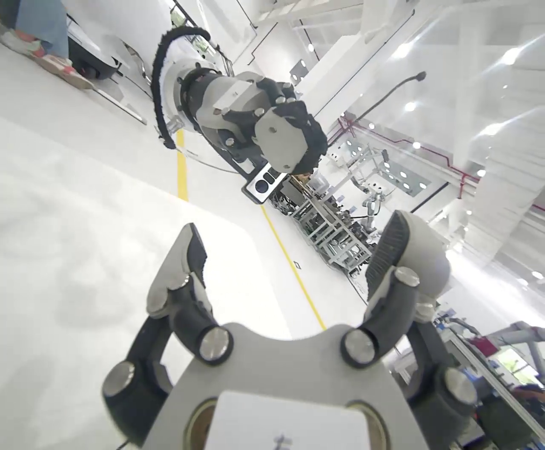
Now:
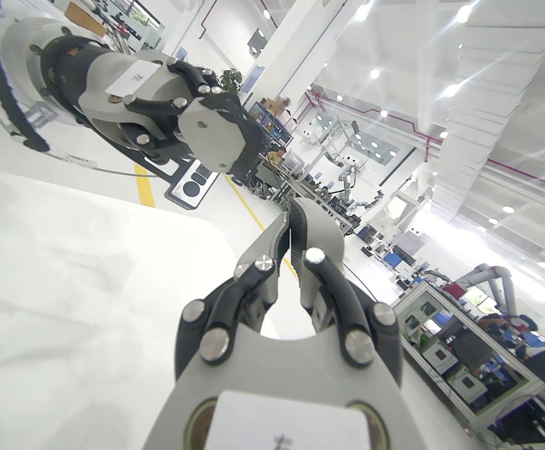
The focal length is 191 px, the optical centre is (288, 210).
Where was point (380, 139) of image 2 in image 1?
[410, 170]
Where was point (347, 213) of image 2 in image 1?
[368, 240]
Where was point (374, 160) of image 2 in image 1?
[401, 190]
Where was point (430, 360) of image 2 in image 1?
hidden
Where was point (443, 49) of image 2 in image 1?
[486, 88]
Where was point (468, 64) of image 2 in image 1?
[512, 105]
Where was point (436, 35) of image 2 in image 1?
[479, 75]
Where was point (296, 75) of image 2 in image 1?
[332, 102]
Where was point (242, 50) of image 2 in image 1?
[284, 76]
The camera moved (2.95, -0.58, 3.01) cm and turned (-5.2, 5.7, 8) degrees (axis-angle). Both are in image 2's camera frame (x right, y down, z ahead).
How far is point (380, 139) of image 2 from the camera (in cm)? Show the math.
In image 1: (410, 170)
Lens distortion: small
With the camera's turn undone = (410, 170) rotated by (5.2, -5.7, -8) degrees = (380, 139)
Parallax in x = 380 - 380 = 0 px, too small to triangulate
Estimated depth ≈ 673.7 cm
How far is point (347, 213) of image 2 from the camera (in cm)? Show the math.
In image 1: (368, 240)
Lens distortion: small
With the camera's turn undone = (368, 240) rotated by (5.2, -5.7, -8) degrees = (348, 212)
Parallax in x = 348 - 347 = 1 px, too small to triangulate
Estimated depth ≈ 435.5 cm
